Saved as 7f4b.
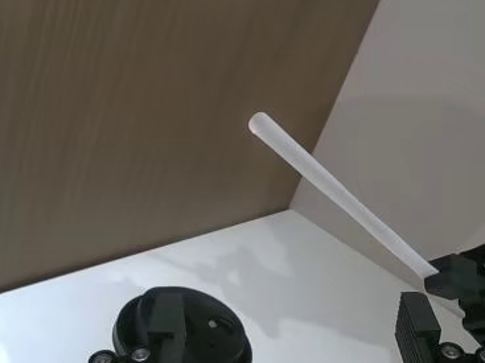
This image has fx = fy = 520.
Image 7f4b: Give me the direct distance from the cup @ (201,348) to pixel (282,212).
54.0 centimetres.
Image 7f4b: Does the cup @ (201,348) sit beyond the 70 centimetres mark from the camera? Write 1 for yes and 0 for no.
0
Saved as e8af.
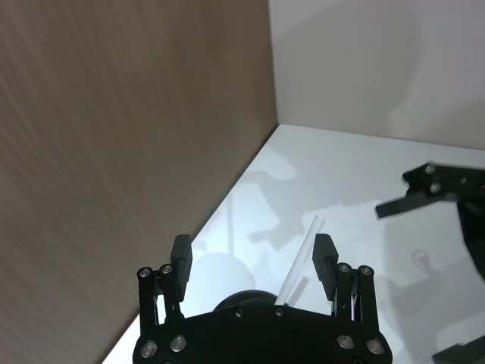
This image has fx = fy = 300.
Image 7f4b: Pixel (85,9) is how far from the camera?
37.0 centimetres.
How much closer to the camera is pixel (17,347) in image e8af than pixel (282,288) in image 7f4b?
35.8 centimetres.
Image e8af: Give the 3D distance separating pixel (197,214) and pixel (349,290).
37.1 centimetres.
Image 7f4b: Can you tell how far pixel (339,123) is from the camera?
79.1 centimetres.
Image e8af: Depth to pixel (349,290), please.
13.8 centimetres.
